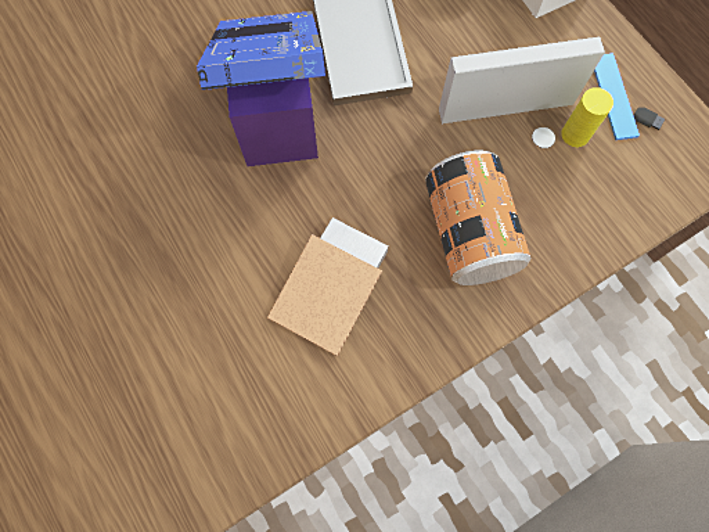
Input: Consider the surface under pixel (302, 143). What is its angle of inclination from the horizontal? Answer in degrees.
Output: 90
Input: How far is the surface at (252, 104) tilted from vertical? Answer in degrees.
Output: 90
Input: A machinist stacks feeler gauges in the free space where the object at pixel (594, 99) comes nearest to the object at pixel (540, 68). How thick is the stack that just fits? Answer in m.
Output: 0.02
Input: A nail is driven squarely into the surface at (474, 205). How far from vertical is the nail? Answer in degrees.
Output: 14
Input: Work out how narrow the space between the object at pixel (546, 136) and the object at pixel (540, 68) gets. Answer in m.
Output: 0.02
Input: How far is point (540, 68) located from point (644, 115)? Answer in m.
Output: 0.15
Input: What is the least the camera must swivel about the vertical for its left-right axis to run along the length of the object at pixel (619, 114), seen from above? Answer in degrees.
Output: 82
